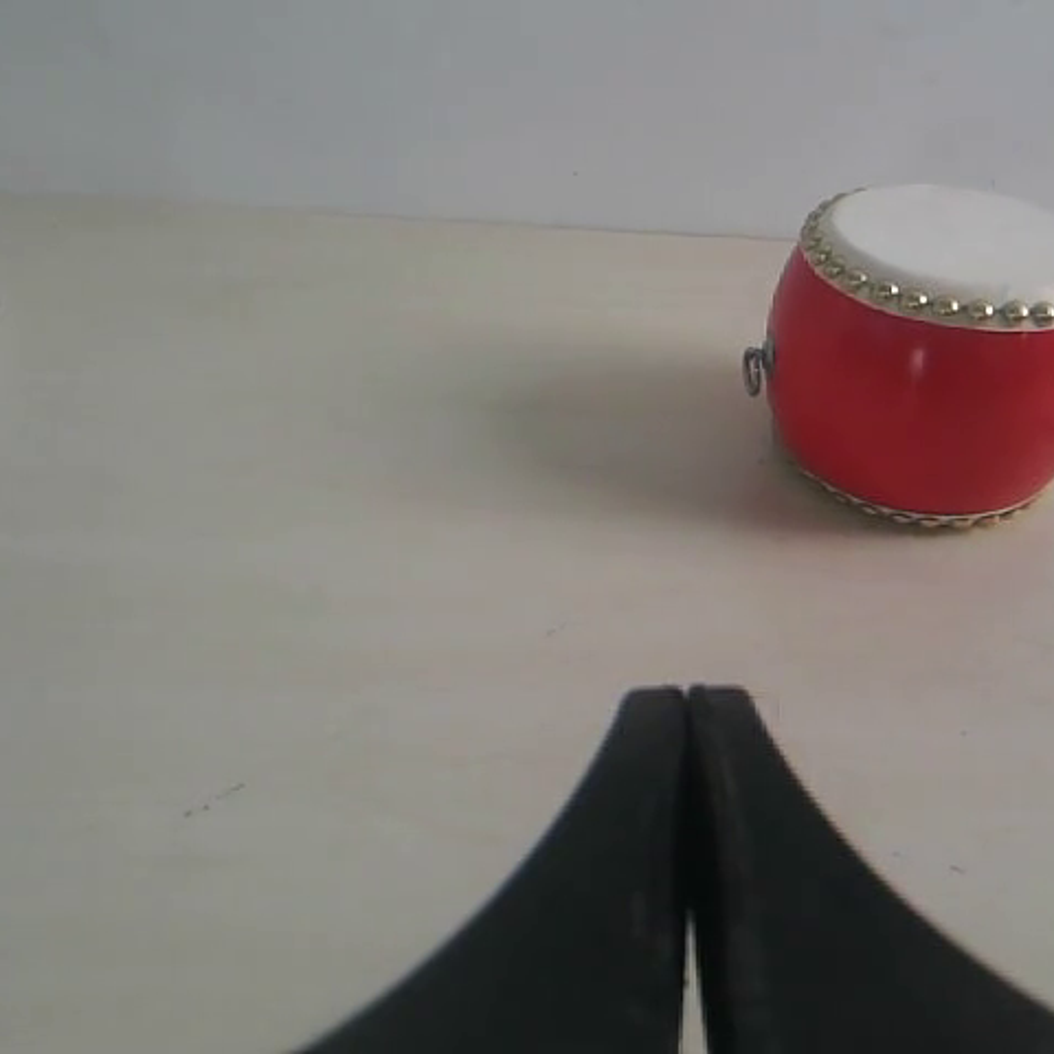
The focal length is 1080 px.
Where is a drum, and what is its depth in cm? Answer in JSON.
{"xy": [940, 352], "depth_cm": 38.3}
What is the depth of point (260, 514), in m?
0.417
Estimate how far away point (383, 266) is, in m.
0.601
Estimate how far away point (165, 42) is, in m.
0.593
